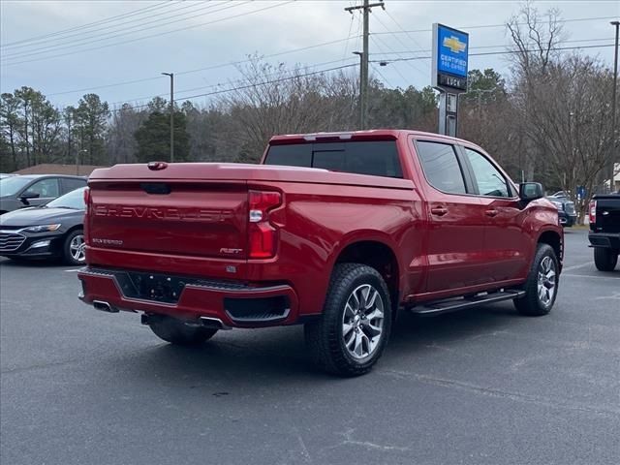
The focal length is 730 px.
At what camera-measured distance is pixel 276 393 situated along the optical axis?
540cm

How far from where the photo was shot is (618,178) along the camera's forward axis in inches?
2489

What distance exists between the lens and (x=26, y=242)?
12547 mm

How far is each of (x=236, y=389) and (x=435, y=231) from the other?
229cm

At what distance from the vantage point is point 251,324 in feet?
16.4

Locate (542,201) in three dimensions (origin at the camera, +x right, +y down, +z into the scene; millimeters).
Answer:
(2633, -357, 8328)

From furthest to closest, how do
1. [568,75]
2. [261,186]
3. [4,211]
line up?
[568,75] > [4,211] > [261,186]

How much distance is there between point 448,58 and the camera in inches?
734

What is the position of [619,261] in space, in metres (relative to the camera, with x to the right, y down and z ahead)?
(6.21, 0.57, 14.72)

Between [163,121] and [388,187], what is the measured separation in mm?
50093

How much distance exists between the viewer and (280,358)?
6.42m

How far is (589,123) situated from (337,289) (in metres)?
27.2

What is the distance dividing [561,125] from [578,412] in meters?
27.2

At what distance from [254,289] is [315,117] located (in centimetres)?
2943

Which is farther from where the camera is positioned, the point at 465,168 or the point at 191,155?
the point at 191,155

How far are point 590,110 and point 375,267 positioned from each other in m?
26.3

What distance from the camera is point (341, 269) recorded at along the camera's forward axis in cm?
568

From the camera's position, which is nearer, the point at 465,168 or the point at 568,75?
the point at 465,168

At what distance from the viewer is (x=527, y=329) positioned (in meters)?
7.66

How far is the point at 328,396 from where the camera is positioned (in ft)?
17.4

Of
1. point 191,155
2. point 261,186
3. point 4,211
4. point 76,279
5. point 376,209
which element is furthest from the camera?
point 191,155

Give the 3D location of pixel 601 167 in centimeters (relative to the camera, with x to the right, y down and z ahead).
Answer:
(1209, -272, 3048)

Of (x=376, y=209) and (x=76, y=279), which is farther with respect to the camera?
(x=76, y=279)
